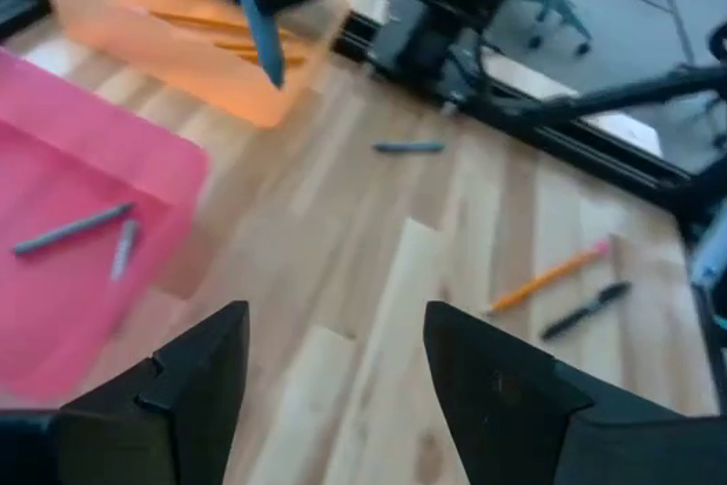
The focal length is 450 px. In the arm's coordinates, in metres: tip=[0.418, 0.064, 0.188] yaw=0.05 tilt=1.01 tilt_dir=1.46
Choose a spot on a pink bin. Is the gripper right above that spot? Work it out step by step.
Pink bin: at (3, 155)
Going straight down, the gripper lands at: (239, 472)
Gap right in the picture ≈ -0.206 m
Gap up in the picture ≈ 0.213 m
Picture right, in the arm's axes = (cos(yaw), sin(yaw)) = (cos(0.05), sin(0.05)) = (0.999, 0.050)
Picture up, in the arm's axes = (-sin(yaw), cos(yaw)) = (-0.050, 0.999)
Move = gap right · picture right + gap up · picture up = -0.206 · (0.999, 0.050) + 0.213 · (-0.050, 0.999) = (-0.216, 0.202) m
New position = tip + move = (0.418, 0.064) + (-0.216, 0.202) = (0.202, 0.266) m
Distance to move = √((-0.216)² + 0.202²) = 0.296 m
Lined up (within 0.02 m)? 0.296 ≥ 0.02, so no
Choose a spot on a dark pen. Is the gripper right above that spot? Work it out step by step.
Dark pen: at (614, 291)
Going straight down, the gripper lands at: (239, 472)
Gap right in the picture ≈ 0.349 m
Gap up in the picture ≈ 0.171 m
Picture right, in the arm's axes = (cos(yaw), sin(yaw)) = (cos(0.05), sin(0.05)) = (0.999, 0.050)
Picture up, in the arm's axes = (-sin(yaw), cos(yaw)) = (-0.050, 0.999)
Move = gap right · picture right + gap up · picture up = 0.349 · (0.999, 0.050) + 0.171 · (-0.050, 0.999) = (0.340, 0.188) m
New position = tip + move = (0.418, 0.064) + (0.340, 0.188) = (0.758, 0.252) m
Distance to move = √(0.340² + 0.188²) = 0.389 m
Lined up (within 0.02 m)? 0.389 ≥ 0.02, so no
